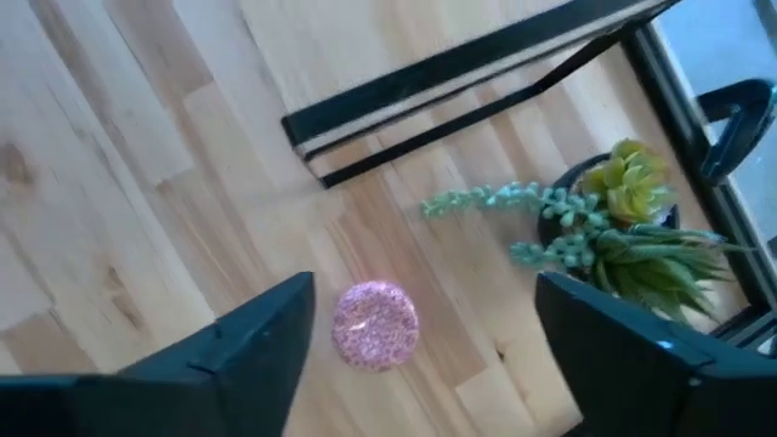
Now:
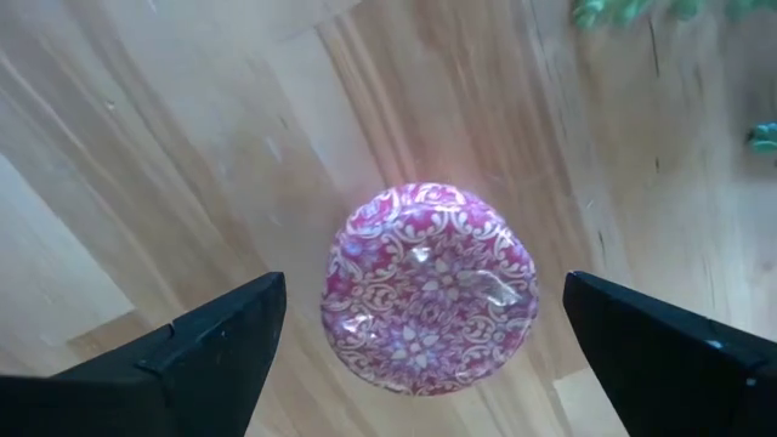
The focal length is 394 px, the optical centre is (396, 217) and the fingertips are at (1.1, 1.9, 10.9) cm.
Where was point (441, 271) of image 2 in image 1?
[377, 311]
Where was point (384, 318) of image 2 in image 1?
[357, 333]
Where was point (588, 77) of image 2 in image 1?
[434, 235]
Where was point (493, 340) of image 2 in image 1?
[402, 340]
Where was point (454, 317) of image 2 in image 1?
[385, 331]
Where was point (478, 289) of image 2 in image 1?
[392, 318]
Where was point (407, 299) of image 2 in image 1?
[365, 324]
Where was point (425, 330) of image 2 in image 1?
[374, 338]
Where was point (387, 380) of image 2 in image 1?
[360, 364]
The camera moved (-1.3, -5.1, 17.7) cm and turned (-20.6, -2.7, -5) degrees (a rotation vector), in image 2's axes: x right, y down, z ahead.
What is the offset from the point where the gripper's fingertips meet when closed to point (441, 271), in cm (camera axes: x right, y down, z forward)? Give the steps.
Match in image 1: (377, 311)
Lens distortion: small
With the camera's turn undone = (377, 311) rotated by (20.6, 2.7, 5) degrees = (394, 166)
Parallax in y = 166 - 271 = -105 px
Pixels from centre = 166 - 217 = -51 px
Depth = (focal length * move down - pixels from centre * move ahead) / parallax = (394 * (-5.1) - (-51) * 17.7) / (-105) = (-2009.4 - (-902.7)) / (-105) = -1106.7 / (-105) = 10.5 cm
Right of the camera = (x - centre x) * depth / focal length = (441 - 396) * 10.5 / 394 = 1.2 cm
Down from the camera = (y - centre y) * depth / focal length = (271 - 217) * 10.5 / 394 = 1.4 cm
Offset = (right, down, depth) - fingertips = (1.2, 1.4, 10.5) - (1.1, 1.9, 10.9) = (0.1, -0.5, -0.4) cm
Is that point where the fingertips would close? yes
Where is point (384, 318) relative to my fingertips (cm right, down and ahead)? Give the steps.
Match in image 1: (357, 333)
Lens distortion: small
With the camera's turn undone = (357, 333) rotated by (20.6, 2.7, 5) degrees = (373, 185)
Parallax in y = 185 - 318 = -133 px
Pixels from centre = 185 - 217 = -32 px
Depth = (focal length * move down - pixels from centre * move ahead) / parallax = (394 * (-5.1) - (-32) * 17.7) / (-133) = (-2009.4 - (-566.4)) / (-133) = -1443 / (-133) = 10.8 cm
Right of the camera = (x - centre x) * depth / focal length = (384 - 396) * 10.8 / 394 = -0.3 cm
Down from the camera = (y - centre y) * depth / focal length = (318 - 217) * 10.8 / 394 = 2.8 cm
Offset = (right, down, depth) - fingertips = (-0.3, 2.8, 10.8) - (1.1, 1.9, 10.9) = (-1.4, 0.9, -0.1) cm
Is that point where the fingertips would close? yes
